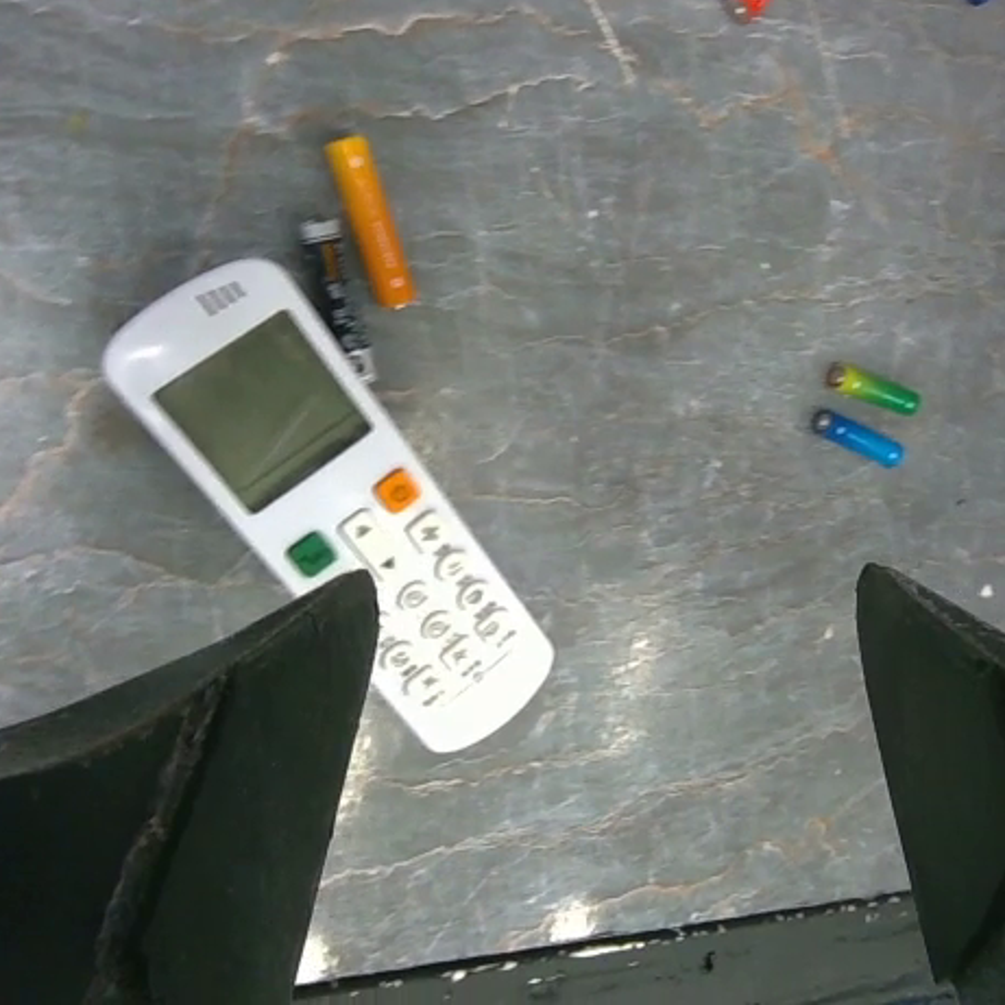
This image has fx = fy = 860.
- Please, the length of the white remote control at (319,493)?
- 14.4 cm or so.
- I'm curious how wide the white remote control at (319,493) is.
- Something like 4.5 cm.
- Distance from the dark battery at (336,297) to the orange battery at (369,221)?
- Close to 2.1 cm.
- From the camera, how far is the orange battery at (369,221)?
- Maybe 21.8 cm.
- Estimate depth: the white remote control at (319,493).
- 21.2 cm, roughly.
